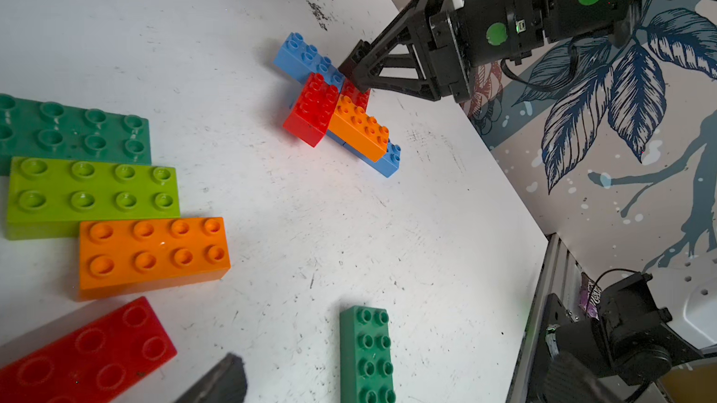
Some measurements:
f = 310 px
Q1. To correct an aim that landed on the dark green brick at <367, 383> when the orange brick at <150, 255> was the target, which way in the image should it move, left or right?
A1. Left

Q2. Putting the lime brick at <60, 192> and the dark green brick at <367, 383> in a lunchbox without changing their sideways order in the image, on which side does the dark green brick at <367, 383> end up: left or right?
A2. Right

Q3. Could the gripper sweep through the whole left half of the photo and hit the orange brick at <150, 255>?
A3. Yes

Q4. In a NumPy image array indexed as img[row, col] with row 0 at the top, is the row index of the dark green brick at <367, 383> smaller than that of the lime brick at <60, 192>?
A4. No

